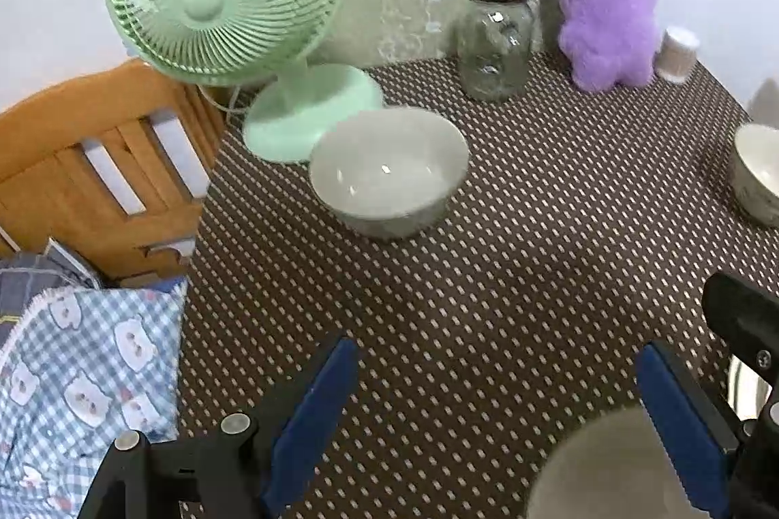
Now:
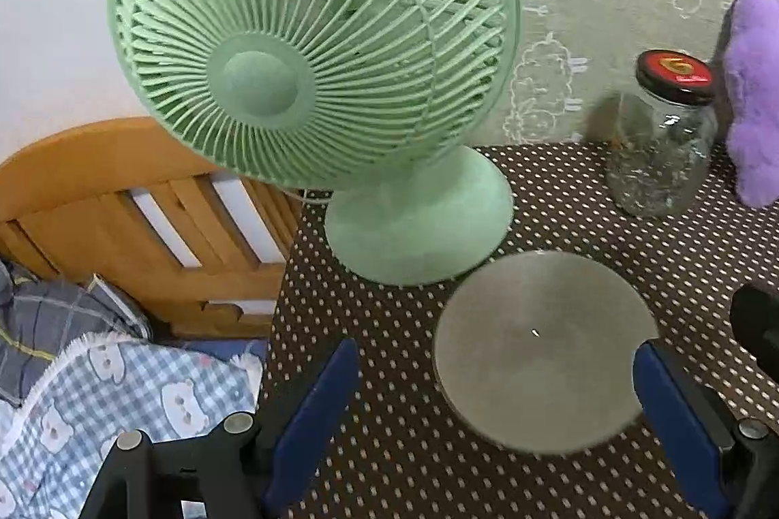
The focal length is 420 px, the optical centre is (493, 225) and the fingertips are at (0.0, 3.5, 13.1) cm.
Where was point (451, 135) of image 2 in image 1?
[318, 30]
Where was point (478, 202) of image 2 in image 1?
[356, 99]
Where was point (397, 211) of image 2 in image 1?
[294, 104]
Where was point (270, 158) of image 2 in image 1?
[206, 53]
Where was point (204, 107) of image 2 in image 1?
[169, 24]
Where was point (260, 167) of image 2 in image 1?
[198, 63]
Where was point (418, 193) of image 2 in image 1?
[307, 87]
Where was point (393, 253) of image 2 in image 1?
[292, 138]
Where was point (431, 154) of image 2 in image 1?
[306, 45]
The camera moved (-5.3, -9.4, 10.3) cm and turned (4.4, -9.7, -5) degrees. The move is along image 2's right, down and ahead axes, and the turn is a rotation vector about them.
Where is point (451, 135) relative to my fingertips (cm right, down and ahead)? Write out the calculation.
Same point in image 1: (318, 30)
Lens distortion: too large to triangulate
Depth by eye ≈ 20.9 cm
Right of the camera = (x − centre x) × depth ÷ focal length = (451 − 493) × 20.9 ÷ 420 = -2.1 cm
Down from the camera = (y − centre y) × depth ÷ focal length = (135 − 225) × 20.9 ÷ 420 = -4.5 cm
From the fingertips = (right, down, depth) − fingertips = (-2.1, -4.5, 20.9) − (0.0, 3.5, 13.1) = (-2.1, -8.0, 7.8) cm
Is that point where the fingertips would close? no
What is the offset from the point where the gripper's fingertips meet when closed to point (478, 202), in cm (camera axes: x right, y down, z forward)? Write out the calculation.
Same point in image 1: (356, 99)
Lens distortion: too large to triangulate
Depth by eye ≈ 35.6 cm
Right of the camera = (x − centre x) × depth ÷ focal length = (478 − 493) × 35.6 ÷ 420 = -1.3 cm
Down from the camera = (y − centre y) × depth ÷ focal length = (202 − 225) × 35.6 ÷ 420 = -1.9 cm
From the fingertips = (right, down, depth) − fingertips = (-1.3, -1.9, 35.6) − (0.0, 3.5, 13.1) = (-1.3, -5.4, 22.5) cm
Is that point where the fingertips would close? no
